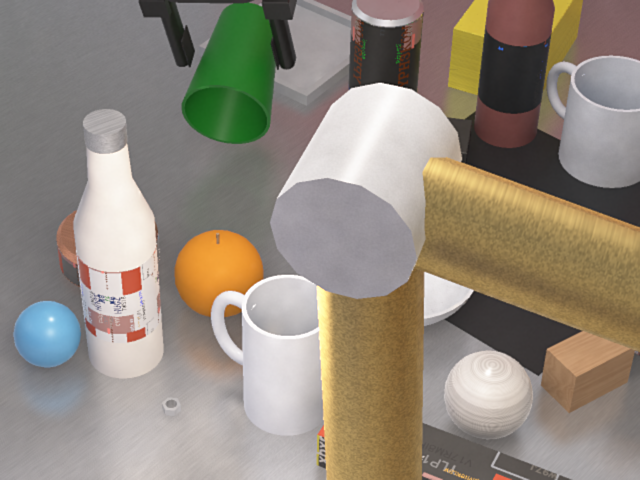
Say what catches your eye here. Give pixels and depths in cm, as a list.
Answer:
- cup [238, 69]: 132.0 cm
- ball [488, 395]: 109.6 cm

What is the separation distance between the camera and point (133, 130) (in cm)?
141.6

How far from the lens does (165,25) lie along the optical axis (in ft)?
4.341

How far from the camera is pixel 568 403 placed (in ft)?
3.797

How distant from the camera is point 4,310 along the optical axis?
1233mm

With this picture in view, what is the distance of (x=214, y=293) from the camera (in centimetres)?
118.9

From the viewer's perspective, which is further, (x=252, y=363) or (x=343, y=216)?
(x=252, y=363)

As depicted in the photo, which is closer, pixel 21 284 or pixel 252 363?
pixel 252 363

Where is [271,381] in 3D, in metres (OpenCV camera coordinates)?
(-0.036, 0.104, 1.101)

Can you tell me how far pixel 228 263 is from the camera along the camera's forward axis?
1.190m

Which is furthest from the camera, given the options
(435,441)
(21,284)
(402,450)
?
(21,284)

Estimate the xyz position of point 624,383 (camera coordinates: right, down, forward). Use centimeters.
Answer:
(24.1, 11.4, 118.5)

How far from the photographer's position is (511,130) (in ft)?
4.571

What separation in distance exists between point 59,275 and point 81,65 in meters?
0.306

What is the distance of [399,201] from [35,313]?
1.979 ft

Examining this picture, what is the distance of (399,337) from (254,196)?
0.673 meters

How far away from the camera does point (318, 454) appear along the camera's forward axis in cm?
110.8

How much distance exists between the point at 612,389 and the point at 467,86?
1.322ft
